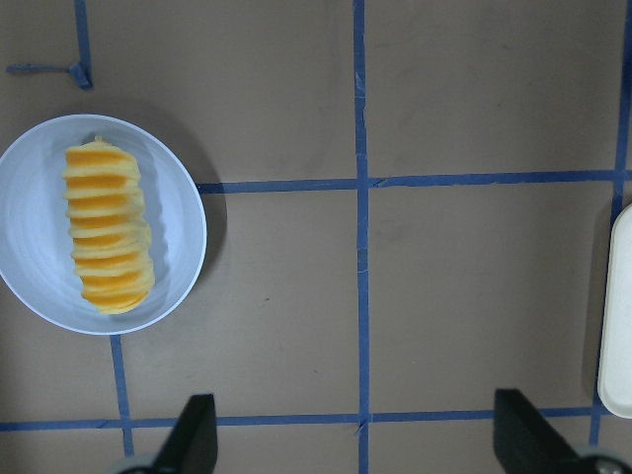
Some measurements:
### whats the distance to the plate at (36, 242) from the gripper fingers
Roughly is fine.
40 centimetres

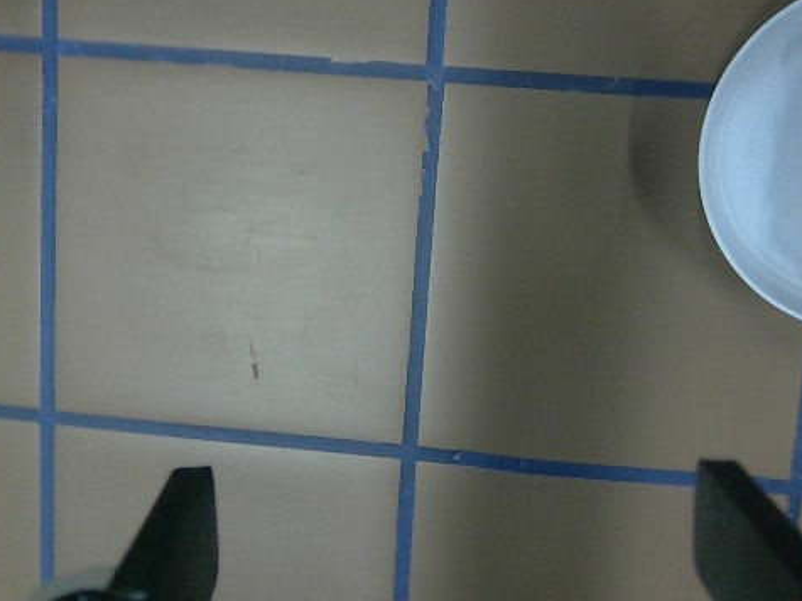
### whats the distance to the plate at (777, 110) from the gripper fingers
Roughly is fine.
38 centimetres

